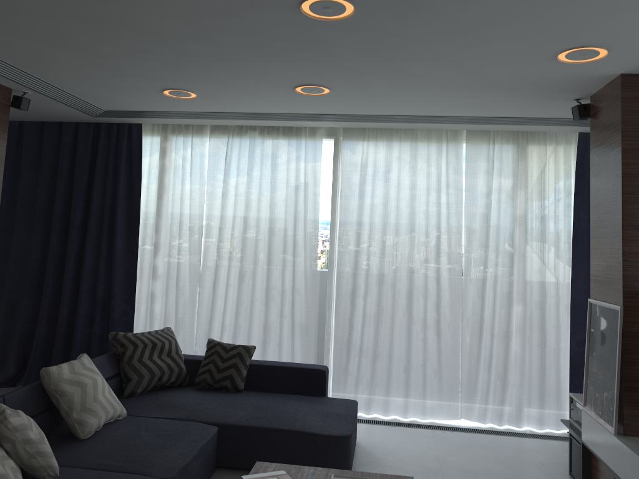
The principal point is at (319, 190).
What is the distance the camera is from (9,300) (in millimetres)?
5287

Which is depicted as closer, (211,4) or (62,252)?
(211,4)

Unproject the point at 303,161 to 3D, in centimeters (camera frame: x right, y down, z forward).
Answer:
(-15, -27, 520)

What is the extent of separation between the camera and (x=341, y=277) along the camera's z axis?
16.3ft

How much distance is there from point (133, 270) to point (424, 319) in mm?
2733

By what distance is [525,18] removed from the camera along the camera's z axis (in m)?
2.54

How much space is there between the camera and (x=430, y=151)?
4.99 meters

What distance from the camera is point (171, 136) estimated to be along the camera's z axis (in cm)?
540

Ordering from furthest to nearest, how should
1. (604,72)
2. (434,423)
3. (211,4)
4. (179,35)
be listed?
(434,423) > (604,72) > (179,35) > (211,4)

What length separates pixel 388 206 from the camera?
4959 mm

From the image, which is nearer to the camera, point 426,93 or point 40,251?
point 426,93

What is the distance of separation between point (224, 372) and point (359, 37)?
2748 millimetres

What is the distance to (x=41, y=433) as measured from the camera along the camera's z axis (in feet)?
8.59

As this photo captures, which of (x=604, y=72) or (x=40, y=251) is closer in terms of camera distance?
(x=604, y=72)

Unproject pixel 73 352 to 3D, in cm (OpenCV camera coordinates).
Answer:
(-229, 151, 513)

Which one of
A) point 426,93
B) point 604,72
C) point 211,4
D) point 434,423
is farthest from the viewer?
point 434,423

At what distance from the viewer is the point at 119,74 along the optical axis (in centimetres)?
373

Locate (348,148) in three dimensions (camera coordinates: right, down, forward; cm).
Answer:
(27, -39, 509)

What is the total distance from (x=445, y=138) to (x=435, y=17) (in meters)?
2.50

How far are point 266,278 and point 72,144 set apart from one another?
7.66ft

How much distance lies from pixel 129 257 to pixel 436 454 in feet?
10.5

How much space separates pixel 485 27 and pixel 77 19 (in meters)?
2.03

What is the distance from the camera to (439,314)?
4.79 meters
